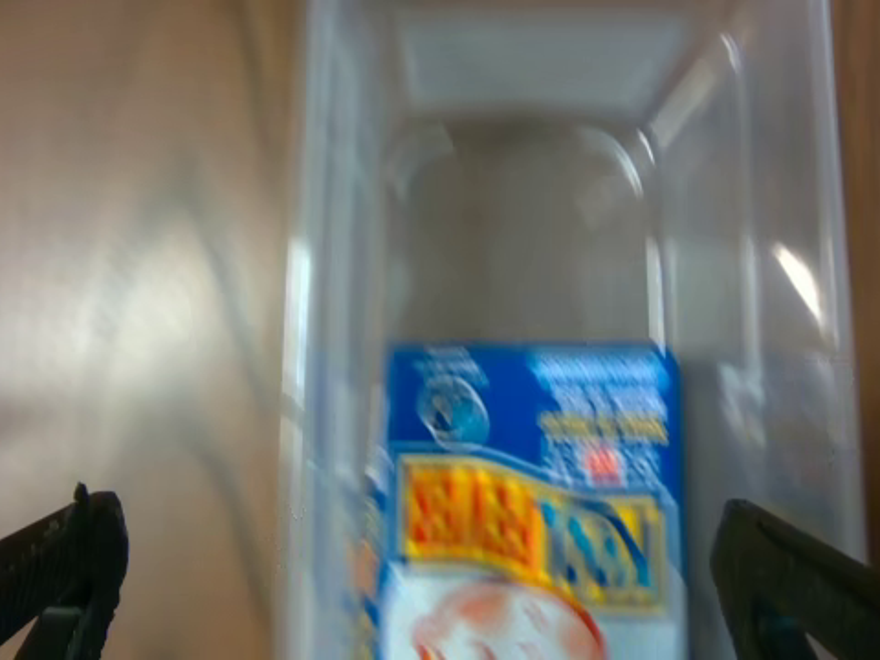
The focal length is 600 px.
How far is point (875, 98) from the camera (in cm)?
24.6
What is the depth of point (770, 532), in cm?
8.2
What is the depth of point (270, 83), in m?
0.258
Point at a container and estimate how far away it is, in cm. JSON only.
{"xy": [572, 153], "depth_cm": 24.9}
